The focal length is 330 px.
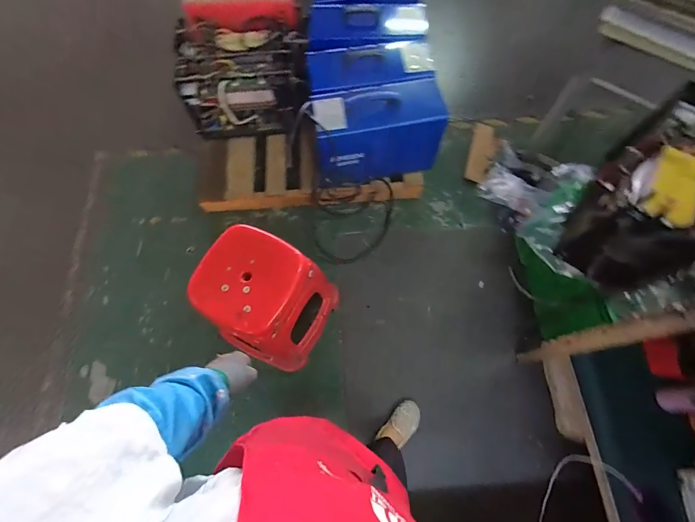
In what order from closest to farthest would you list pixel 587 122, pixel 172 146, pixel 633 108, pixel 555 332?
pixel 555 332 → pixel 633 108 → pixel 587 122 → pixel 172 146

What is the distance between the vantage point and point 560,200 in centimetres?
117.9

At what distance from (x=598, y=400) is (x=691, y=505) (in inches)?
11.50

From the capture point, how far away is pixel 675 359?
71.2 centimetres

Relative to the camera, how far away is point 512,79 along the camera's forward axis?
2118mm

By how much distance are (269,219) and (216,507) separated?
1.464m

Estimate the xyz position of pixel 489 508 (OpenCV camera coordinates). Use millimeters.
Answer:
(521, 911, 1211)

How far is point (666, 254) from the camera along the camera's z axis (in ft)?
2.515

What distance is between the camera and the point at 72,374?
4.422 feet

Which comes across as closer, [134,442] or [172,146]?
[134,442]

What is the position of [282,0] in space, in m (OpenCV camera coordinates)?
(-0.290, -1.161, 1.472)

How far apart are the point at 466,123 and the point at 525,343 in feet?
3.869

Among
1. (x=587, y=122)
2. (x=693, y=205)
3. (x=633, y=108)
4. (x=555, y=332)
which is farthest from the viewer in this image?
(x=587, y=122)

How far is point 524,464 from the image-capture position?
3.988 ft

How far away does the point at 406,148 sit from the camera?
1315 mm

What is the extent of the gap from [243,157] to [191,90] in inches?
12.44

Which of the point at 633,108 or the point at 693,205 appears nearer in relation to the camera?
the point at 693,205

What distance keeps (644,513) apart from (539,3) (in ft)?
7.743

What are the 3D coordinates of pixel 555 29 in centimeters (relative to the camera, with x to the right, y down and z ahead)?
(113.9, -126.6, 180.2)

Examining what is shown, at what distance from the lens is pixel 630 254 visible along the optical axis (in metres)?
0.797

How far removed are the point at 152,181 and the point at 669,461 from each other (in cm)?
242.6

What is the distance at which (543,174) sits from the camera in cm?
146.3

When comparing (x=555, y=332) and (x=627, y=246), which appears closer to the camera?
(x=627, y=246)
